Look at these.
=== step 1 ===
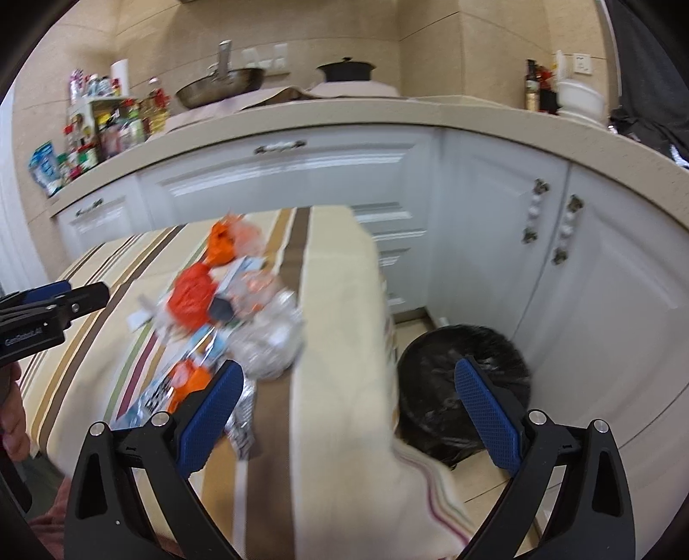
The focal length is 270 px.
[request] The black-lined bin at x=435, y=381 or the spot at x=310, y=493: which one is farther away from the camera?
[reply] Looking at the black-lined bin at x=435, y=381 and the spot at x=310, y=493, the one further back is the black-lined bin at x=435, y=381.
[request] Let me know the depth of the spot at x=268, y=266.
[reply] In this image, the depth of the spot at x=268, y=266 is roughly 32.5 cm.
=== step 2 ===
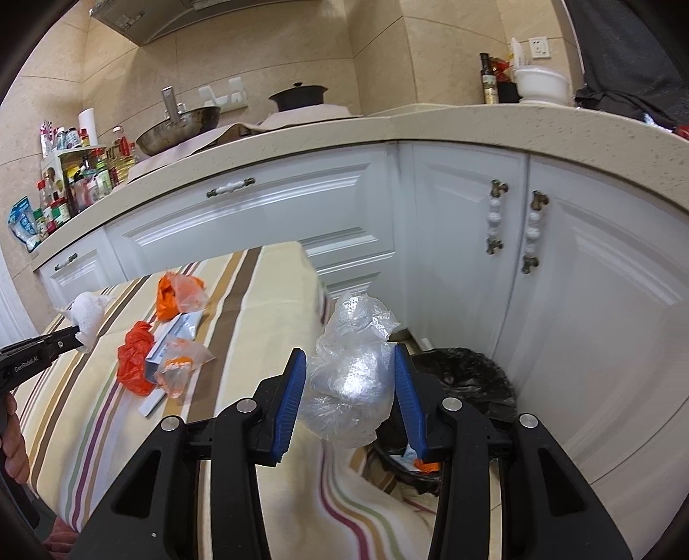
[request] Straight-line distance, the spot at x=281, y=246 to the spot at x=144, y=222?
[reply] From the spot at x=281, y=246 to the spot at x=144, y=222 it is 39.8 cm.
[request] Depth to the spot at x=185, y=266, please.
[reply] The estimated depth of the spot at x=185, y=266 from the camera is 48.0 cm.
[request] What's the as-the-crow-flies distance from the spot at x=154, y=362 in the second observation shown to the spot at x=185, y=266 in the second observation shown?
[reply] The real-world distance between the spot at x=154, y=362 in the second observation shown and the spot at x=185, y=266 in the second observation shown is approximately 35.6 cm.
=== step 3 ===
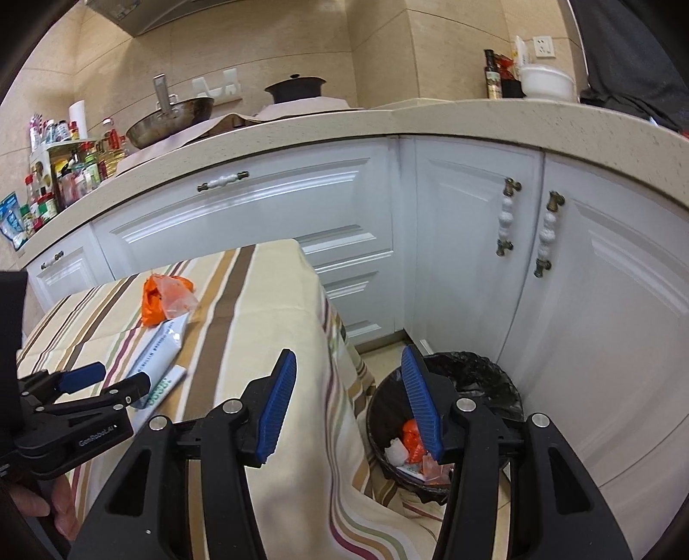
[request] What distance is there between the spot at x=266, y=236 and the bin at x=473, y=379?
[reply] A straight line from the spot at x=266, y=236 to the bin at x=473, y=379 would be 55.3 cm long.
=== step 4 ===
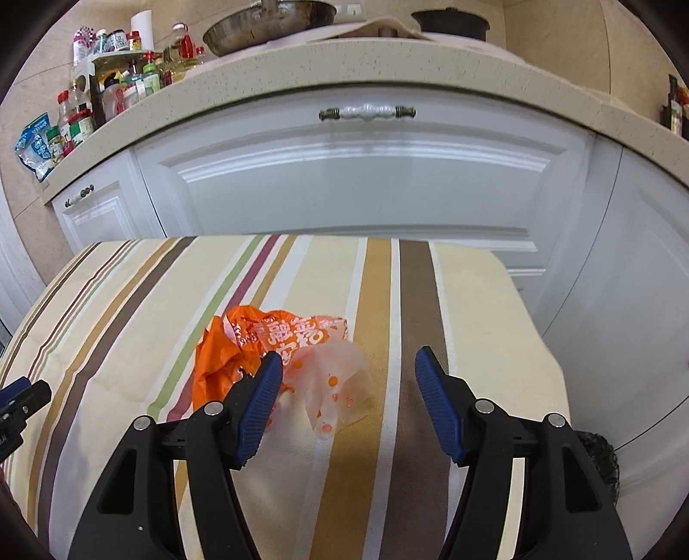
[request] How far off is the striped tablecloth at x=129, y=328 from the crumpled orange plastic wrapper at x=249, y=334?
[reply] Going straight from the crumpled orange plastic wrapper at x=249, y=334 to the striped tablecloth at x=129, y=328 covers 16.9 cm.
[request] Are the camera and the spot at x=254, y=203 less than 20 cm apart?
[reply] no
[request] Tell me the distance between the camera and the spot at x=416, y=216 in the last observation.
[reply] The camera is separated from the spot at x=416, y=216 in the last observation by 39.0 cm.
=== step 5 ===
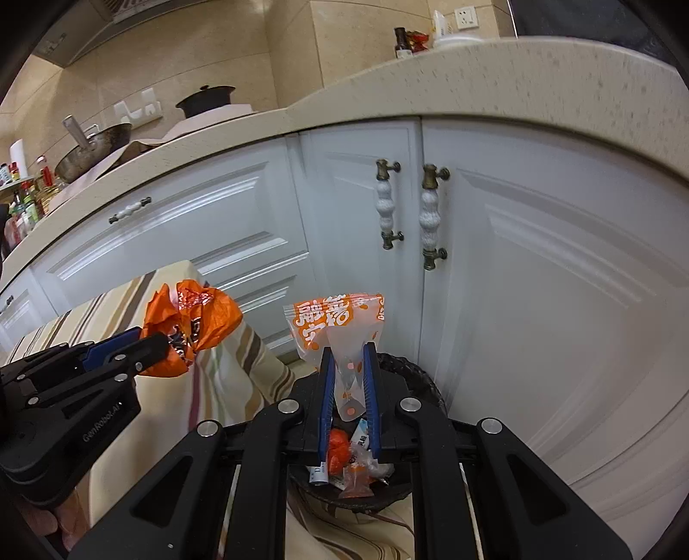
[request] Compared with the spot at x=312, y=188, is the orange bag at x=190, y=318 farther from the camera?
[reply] no
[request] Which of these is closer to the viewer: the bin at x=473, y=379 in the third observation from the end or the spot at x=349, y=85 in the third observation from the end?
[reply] Of the spot at x=349, y=85 in the third observation from the end and the bin at x=473, y=379 in the third observation from the end, the one nearer the lens is the bin at x=473, y=379 in the third observation from the end.
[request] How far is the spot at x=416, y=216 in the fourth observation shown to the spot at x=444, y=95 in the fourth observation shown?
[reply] The distance separating the spot at x=416, y=216 in the fourth observation shown and the spot at x=444, y=95 in the fourth observation shown is roughly 19.2 cm.
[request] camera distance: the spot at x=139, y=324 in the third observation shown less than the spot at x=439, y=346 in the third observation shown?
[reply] yes
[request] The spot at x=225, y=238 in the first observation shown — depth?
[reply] The spot at x=225, y=238 in the first observation shown has a depth from the camera of 33.3 cm.
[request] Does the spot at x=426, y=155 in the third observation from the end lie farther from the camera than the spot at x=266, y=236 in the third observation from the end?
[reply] no
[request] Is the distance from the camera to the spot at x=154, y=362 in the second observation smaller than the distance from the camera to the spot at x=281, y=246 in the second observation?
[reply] yes
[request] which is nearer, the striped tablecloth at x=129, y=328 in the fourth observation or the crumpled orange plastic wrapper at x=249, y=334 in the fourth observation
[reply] Of the striped tablecloth at x=129, y=328 in the fourth observation and the crumpled orange plastic wrapper at x=249, y=334 in the fourth observation, nearest the camera position is the crumpled orange plastic wrapper.
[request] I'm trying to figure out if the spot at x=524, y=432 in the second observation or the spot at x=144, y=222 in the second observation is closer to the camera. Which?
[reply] Between the spot at x=524, y=432 in the second observation and the spot at x=144, y=222 in the second observation, the lens is nearest to the spot at x=524, y=432 in the second observation.
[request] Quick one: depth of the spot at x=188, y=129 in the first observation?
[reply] The spot at x=188, y=129 in the first observation is at a depth of 43.7 cm.
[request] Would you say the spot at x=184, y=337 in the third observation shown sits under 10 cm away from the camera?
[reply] no
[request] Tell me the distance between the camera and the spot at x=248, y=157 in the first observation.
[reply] The camera sees the spot at x=248, y=157 in the first observation at a depth of 53.2 cm.
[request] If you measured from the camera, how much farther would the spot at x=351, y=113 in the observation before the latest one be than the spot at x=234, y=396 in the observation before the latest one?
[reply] The camera's distance to the spot at x=351, y=113 in the observation before the latest one is greater than its distance to the spot at x=234, y=396 in the observation before the latest one by 18.5 cm.
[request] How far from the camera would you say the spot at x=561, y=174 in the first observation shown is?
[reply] Measured from the camera, the spot at x=561, y=174 in the first observation shown is 28.0 cm away.
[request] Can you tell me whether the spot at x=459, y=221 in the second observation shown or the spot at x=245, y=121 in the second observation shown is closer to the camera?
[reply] From the camera's viewpoint, the closer of the spot at x=459, y=221 in the second observation shown and the spot at x=245, y=121 in the second observation shown is the spot at x=459, y=221 in the second observation shown.
